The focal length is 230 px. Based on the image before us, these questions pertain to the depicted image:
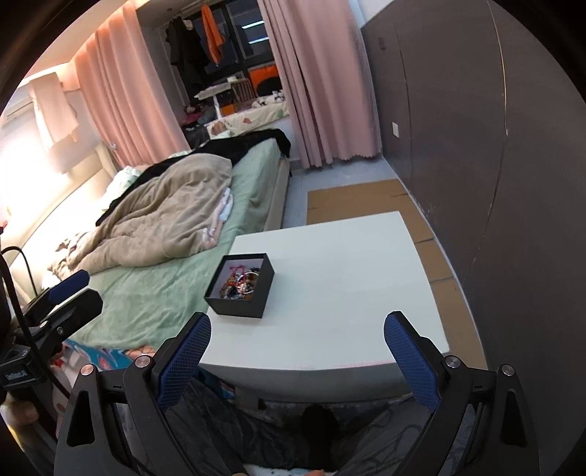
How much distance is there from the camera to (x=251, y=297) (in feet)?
1.232

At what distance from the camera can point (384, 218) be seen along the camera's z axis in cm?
51.8

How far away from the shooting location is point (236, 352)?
0.362 m

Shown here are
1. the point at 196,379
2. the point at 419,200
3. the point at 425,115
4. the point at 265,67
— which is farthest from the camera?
the point at 265,67

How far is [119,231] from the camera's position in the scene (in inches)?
31.03

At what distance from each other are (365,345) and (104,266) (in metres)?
1.022

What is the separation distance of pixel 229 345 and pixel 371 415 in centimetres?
51.4

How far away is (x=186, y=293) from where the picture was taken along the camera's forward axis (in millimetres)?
498

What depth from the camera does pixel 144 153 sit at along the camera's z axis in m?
1.798

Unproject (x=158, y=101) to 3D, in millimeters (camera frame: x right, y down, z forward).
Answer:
(-1233, -1346, 1408)

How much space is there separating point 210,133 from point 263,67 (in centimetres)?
109.9

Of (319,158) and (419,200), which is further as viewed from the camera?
(319,158)

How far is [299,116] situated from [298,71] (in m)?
0.379

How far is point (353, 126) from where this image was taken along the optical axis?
5.159ft

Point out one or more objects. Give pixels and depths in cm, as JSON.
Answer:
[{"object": "jewelry", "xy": [240, 282], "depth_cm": 44.0}]

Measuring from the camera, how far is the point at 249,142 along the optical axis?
4.342ft

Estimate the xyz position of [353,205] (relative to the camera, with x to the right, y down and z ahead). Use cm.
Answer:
(36.3, -28.8, 136.7)

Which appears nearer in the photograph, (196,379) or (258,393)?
(196,379)
